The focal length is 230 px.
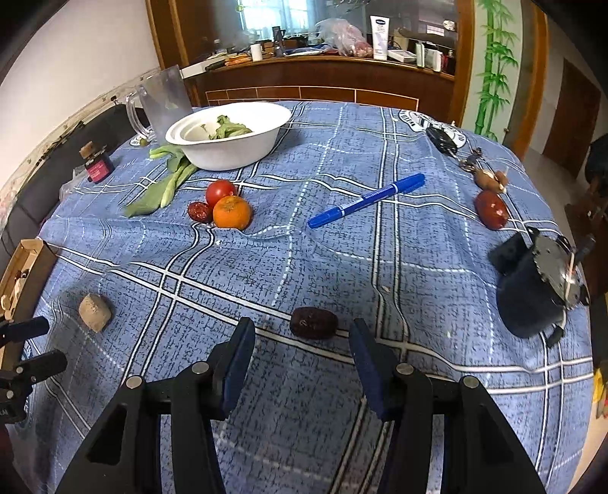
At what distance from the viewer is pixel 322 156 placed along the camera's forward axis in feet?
0.803

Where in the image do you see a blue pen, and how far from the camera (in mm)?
(367, 200), 192 mm

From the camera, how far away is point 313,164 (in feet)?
0.776

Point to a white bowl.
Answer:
[228,135]

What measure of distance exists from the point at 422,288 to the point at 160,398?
15.7 cm

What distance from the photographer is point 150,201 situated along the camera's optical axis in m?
0.230

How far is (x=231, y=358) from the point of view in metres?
0.082

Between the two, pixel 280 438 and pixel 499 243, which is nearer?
pixel 280 438

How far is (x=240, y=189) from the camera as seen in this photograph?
8.90 inches

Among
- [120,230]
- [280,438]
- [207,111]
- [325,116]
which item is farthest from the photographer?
[325,116]

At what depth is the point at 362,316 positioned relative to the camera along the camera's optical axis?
4.94 inches

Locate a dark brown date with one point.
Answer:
[314, 323]

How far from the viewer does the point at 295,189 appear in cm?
20.6

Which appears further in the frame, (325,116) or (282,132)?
(325,116)

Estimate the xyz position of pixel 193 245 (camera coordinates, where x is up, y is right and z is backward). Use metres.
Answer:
(0.014, -0.092, -0.185)

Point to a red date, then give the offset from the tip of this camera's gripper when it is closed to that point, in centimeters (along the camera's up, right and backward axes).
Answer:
(200,212), offset (8.1, -9.1, -6.3)

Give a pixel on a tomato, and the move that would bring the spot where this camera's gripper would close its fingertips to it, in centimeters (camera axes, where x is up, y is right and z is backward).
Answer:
(220, 192), offset (9.8, -7.1, -6.2)

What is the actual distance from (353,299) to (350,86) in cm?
74.0

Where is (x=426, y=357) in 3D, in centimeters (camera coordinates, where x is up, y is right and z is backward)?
(-5.0, 6.7, -10.4)

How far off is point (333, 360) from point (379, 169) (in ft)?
0.643

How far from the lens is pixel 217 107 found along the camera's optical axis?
267 mm

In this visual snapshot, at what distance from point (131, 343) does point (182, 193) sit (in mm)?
171
